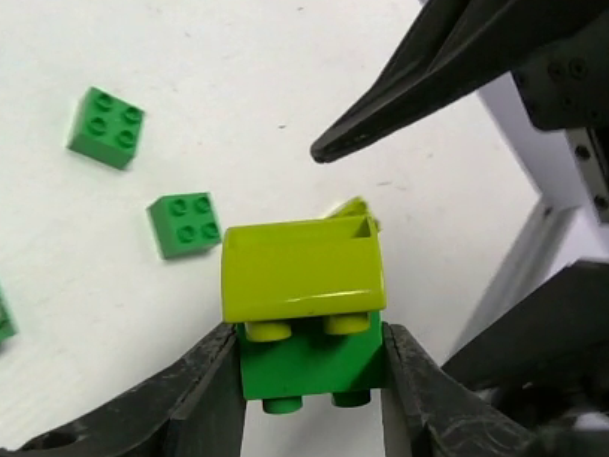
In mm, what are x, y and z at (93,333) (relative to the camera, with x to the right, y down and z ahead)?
(-108, 54, 303)

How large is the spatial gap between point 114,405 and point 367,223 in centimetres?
6.3

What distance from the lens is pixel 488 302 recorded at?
1.758 ft

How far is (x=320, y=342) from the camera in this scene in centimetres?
12.6

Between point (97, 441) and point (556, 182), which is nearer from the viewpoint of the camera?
point (97, 441)

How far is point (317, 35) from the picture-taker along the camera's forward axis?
0.505 metres

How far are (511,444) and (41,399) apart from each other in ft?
0.857

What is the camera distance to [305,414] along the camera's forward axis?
366 millimetres

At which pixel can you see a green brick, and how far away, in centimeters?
[314, 368], 12.6 centimeters

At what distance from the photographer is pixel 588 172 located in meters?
0.200

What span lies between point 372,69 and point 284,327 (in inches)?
18.08

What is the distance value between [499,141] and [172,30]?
1.288 feet

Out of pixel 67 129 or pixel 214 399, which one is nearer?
pixel 214 399

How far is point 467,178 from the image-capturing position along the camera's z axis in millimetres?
582

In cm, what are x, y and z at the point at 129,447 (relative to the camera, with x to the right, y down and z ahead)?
(-2.1, 2.6, 7.0)

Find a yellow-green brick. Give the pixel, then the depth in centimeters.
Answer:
(305, 278), 11.4 centimeters

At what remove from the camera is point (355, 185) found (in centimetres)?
47.0

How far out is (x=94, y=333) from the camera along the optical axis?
0.303 m
